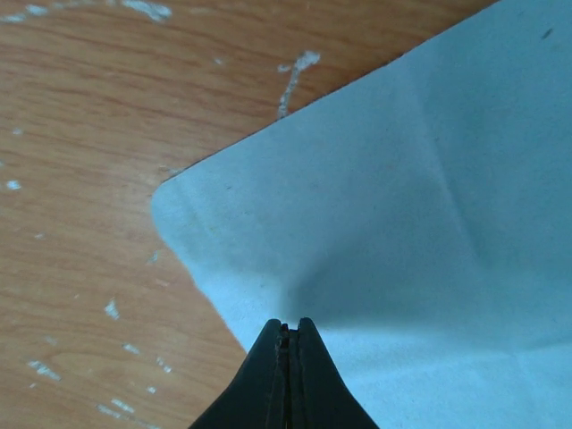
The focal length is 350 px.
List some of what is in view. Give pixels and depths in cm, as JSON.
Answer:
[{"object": "pale blue cloth", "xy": [402, 197], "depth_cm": 8.1}]

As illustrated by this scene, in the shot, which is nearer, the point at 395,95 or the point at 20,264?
the point at 395,95

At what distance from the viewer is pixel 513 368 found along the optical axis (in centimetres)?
9.7

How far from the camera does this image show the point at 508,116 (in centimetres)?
6.9

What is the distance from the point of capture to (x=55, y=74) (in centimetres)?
8.2

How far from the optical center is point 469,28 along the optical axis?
0.064 meters

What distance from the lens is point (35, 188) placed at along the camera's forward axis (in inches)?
3.86

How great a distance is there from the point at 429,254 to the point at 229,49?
6.6 centimetres

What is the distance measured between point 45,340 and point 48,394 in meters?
0.034

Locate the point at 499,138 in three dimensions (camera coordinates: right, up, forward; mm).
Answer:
(44, 15, 71)

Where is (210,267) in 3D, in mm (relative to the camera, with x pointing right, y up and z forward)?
(-21, -16, 100)

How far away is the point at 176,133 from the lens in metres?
0.084

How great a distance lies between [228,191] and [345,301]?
44 millimetres

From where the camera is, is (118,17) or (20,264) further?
(20,264)

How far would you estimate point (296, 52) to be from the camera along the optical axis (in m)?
0.071

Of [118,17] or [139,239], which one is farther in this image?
[139,239]

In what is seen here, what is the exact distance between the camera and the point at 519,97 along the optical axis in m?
0.067

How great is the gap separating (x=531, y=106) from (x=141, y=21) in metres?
0.081
